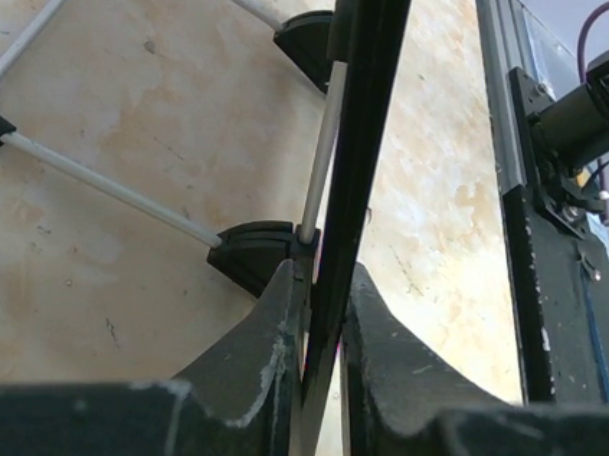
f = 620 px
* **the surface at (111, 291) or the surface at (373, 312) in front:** The surface at (373, 312)
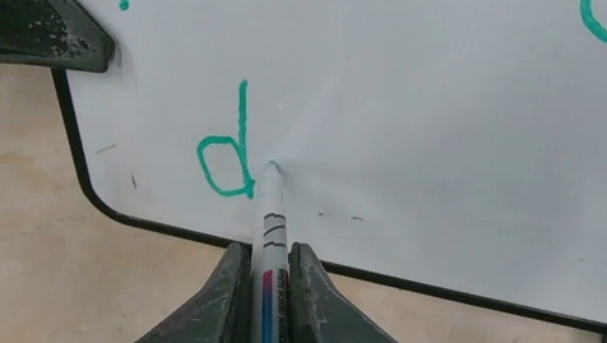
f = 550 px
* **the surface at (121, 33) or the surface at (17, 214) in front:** The surface at (121, 33)
